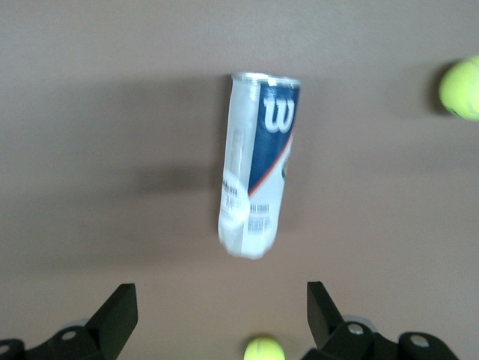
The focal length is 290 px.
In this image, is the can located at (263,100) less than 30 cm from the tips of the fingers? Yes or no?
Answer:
yes
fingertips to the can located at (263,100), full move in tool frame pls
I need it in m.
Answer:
0.034 m to the right, 0.122 m up and 0.128 m forward
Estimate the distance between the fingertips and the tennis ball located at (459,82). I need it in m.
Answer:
roughly 0.328 m
